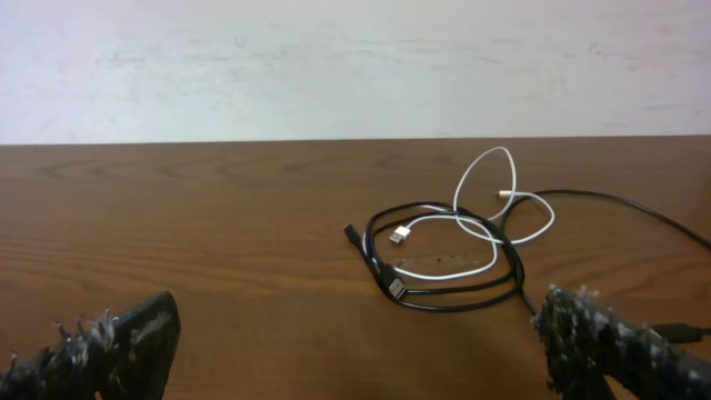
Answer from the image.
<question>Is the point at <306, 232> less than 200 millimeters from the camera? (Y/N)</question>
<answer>N</answer>
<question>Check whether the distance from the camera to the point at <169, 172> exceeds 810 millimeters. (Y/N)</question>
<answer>N</answer>
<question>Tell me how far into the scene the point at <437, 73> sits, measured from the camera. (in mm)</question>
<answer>Approx. 548 millimeters</answer>
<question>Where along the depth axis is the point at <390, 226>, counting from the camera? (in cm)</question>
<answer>Approx. 40.2 centimeters</answer>
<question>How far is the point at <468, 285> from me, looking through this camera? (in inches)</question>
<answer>Approx. 12.8 inches</answer>
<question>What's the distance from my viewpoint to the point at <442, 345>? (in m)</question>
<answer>Approx. 0.274 meters</answer>
